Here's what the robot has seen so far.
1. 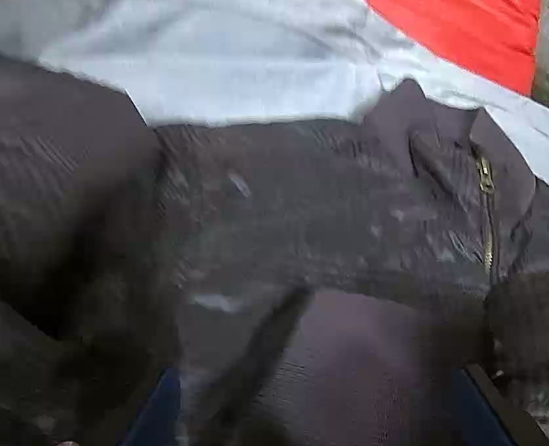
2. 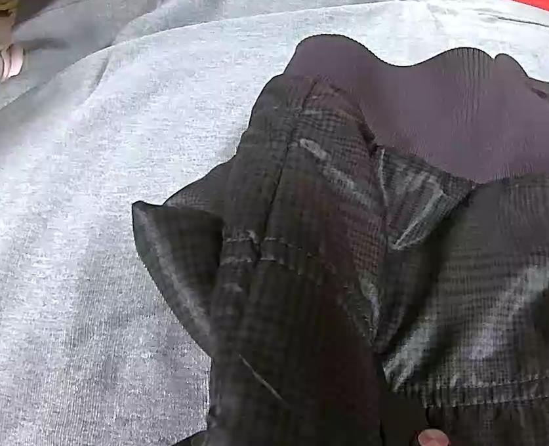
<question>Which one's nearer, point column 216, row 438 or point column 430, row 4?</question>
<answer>point column 216, row 438</answer>
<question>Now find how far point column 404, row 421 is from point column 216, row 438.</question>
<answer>4.4 cm</answer>
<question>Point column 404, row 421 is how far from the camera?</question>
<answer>8.3 cm</answer>
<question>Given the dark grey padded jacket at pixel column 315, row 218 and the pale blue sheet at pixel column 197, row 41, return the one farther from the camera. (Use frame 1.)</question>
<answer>the pale blue sheet</answer>
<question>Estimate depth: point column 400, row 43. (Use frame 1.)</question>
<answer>48.0 cm</answer>
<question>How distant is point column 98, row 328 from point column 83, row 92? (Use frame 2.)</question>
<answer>23.4 cm</answer>
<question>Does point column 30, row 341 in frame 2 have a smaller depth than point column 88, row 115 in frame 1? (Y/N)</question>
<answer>Y</answer>
